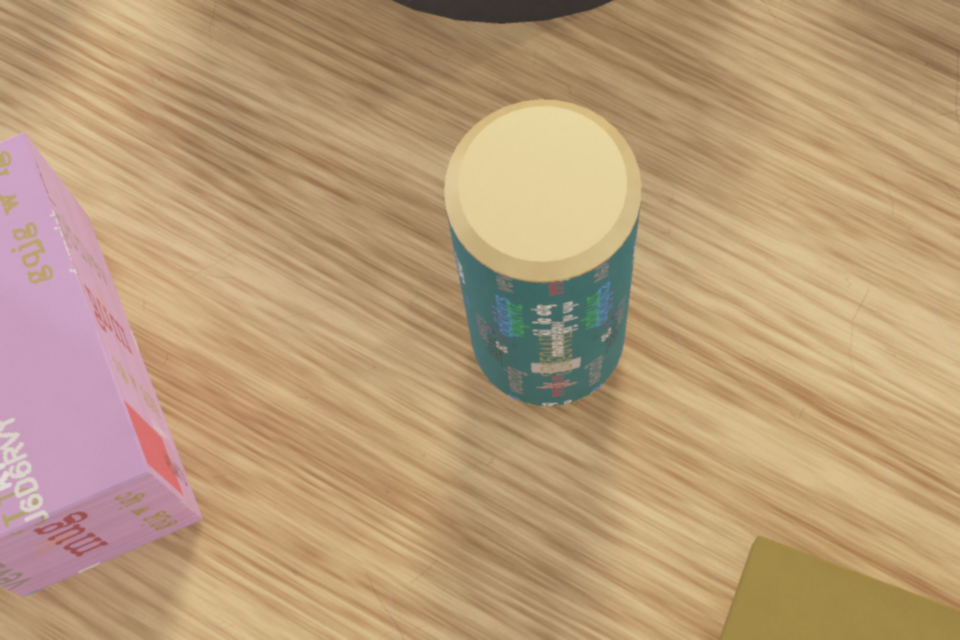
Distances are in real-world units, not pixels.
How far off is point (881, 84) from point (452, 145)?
0.517ft

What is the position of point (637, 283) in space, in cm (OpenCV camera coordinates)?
(5.5, -1.3, 54.5)

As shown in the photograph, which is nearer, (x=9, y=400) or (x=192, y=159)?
(x=9, y=400)

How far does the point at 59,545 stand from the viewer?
1.595 feet

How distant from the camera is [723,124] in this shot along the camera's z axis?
1.847 feet

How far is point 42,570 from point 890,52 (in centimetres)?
34.9

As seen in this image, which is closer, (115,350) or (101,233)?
(115,350)

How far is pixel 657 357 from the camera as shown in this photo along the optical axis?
0.536 m

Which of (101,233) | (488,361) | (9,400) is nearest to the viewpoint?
(9,400)

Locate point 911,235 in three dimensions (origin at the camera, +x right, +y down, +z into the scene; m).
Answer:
(0.152, -0.030, 0.546)

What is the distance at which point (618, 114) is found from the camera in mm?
566

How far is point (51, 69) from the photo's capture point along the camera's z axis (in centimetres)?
58.5

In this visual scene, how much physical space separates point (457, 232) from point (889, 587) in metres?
0.187

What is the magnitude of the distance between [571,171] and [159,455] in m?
0.169

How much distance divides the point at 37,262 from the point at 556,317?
16.6 centimetres

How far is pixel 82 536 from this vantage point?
48.8cm

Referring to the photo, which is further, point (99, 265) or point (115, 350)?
point (99, 265)

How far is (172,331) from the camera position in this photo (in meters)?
0.549

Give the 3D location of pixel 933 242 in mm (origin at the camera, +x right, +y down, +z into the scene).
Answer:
(159, -27, 544)

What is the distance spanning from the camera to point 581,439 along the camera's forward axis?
52.9 centimetres

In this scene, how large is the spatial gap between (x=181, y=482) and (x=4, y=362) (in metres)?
0.074

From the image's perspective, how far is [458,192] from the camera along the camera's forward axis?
0.414m

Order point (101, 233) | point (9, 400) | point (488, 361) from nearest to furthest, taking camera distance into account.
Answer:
point (9, 400), point (488, 361), point (101, 233)
